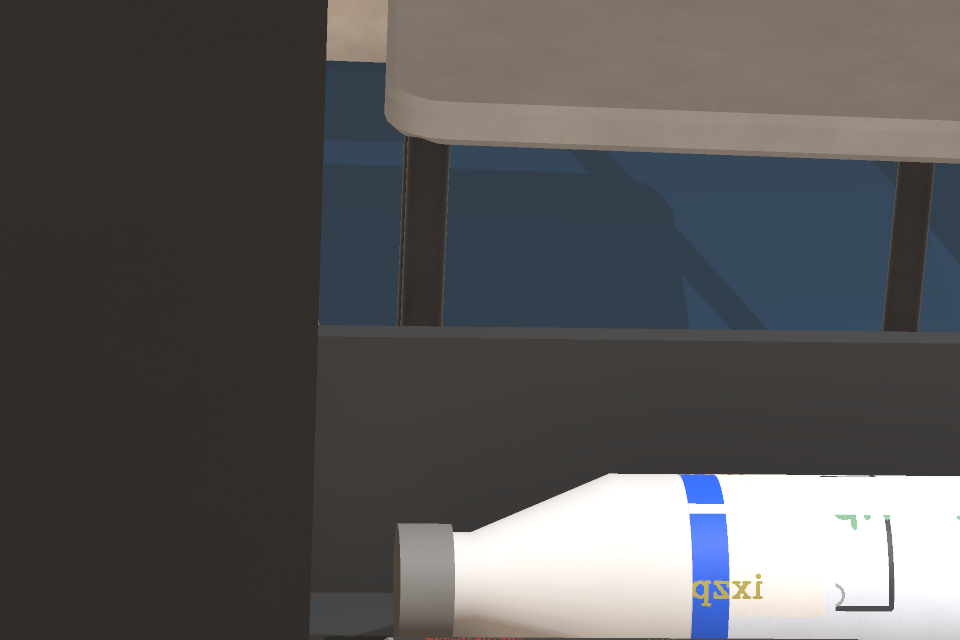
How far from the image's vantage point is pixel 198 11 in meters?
0.469

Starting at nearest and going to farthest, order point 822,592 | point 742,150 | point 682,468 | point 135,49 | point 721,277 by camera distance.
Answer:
point 135,49, point 822,592, point 682,468, point 742,150, point 721,277

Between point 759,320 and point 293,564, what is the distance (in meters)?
2.818

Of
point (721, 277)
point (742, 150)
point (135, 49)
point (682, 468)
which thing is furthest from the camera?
point (721, 277)

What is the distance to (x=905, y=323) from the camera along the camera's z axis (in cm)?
296.4

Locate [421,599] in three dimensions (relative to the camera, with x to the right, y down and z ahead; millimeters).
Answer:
(-14, 67, 906)

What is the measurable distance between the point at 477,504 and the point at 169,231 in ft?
1.608

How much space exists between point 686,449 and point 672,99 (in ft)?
5.077

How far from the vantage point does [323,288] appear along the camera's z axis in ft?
10.917

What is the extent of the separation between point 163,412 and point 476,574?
0.423 m

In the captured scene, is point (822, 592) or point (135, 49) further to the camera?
point (822, 592)

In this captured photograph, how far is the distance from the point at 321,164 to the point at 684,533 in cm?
43.5

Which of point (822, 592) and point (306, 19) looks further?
point (822, 592)

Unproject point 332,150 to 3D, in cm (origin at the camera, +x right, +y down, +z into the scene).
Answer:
(-14.0, -16.1, 362.2)

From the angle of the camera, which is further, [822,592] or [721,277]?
[721,277]

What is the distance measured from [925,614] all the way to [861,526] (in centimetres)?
2.6

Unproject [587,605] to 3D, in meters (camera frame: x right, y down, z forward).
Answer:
(0.025, 0.067, 0.900)

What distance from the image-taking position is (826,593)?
901mm

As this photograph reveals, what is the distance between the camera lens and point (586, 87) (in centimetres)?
251.2

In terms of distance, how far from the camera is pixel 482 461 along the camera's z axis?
0.961 m

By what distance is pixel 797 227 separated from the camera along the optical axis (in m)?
3.500

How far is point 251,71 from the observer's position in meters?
0.473

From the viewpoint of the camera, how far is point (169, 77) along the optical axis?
472 millimetres
